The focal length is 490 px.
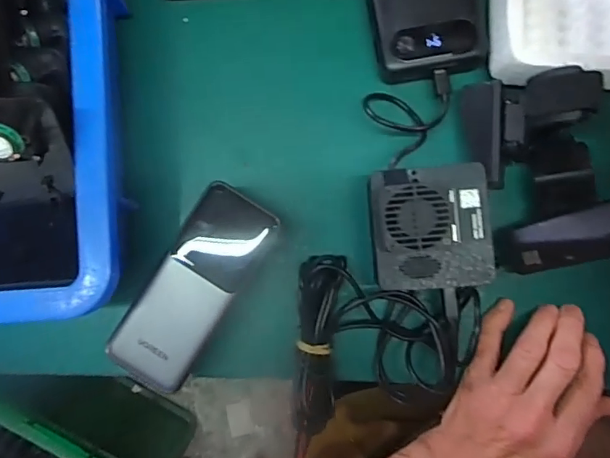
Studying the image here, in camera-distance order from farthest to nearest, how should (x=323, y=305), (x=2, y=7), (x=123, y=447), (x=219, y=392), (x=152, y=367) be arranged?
1. (x=219, y=392)
2. (x=123, y=447)
3. (x=323, y=305)
4. (x=152, y=367)
5. (x=2, y=7)

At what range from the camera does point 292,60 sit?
380 millimetres

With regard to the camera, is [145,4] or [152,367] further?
[145,4]

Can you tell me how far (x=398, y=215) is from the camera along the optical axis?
295mm

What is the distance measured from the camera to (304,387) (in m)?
0.325

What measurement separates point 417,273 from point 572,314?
122mm

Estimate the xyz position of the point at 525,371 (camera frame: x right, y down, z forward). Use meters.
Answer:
(0.140, 0.090, 0.312)

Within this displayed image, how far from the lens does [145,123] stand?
0.350m

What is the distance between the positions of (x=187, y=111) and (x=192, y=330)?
0.530 feet

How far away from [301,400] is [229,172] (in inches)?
6.54

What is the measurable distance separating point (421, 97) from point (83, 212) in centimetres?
23.3

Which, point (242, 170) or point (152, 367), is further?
point (242, 170)

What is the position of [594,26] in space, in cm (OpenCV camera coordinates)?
(19.0, -13.3, 32.4)

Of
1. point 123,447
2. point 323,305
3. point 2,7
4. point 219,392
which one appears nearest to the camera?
point 2,7

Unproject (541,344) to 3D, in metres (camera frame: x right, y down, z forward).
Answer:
(0.152, 0.074, 0.316)

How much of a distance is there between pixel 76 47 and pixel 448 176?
0.746 feet

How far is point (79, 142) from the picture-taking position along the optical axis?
266 millimetres

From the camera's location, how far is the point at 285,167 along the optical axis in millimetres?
363

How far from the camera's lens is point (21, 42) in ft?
0.873

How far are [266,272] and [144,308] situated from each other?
8.8 centimetres

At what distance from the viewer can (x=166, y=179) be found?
345 millimetres

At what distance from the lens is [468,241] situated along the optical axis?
0.994ft

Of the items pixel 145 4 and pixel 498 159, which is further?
pixel 145 4
